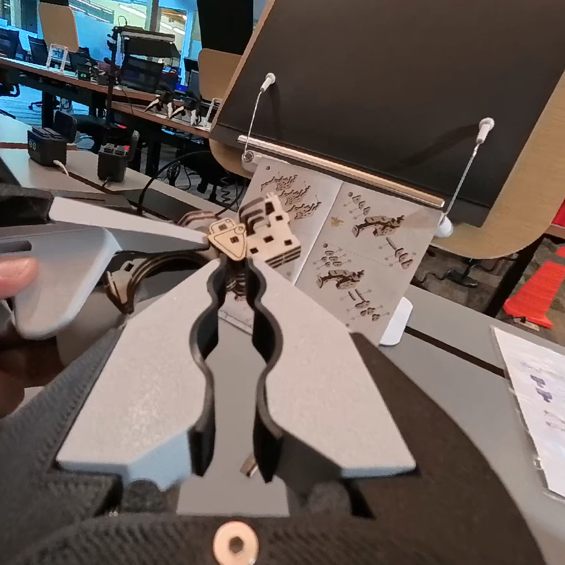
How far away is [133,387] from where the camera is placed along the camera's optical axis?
7.4cm

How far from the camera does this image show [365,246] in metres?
0.335

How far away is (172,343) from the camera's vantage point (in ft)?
0.285

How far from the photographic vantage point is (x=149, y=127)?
213.2 centimetres

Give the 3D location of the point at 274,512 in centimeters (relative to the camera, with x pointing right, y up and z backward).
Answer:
(-0.6, -12.6, -20.0)

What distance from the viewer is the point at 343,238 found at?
34.1 centimetres

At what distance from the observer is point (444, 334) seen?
477 mm

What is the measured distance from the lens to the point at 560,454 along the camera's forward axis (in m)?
0.325

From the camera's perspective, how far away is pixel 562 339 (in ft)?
9.010

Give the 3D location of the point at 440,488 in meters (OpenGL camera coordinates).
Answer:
(0.025, -0.034, -0.064)

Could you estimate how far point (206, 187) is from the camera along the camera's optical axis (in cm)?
276.8

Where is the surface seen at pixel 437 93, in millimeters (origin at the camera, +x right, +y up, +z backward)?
(134, 168, -353)
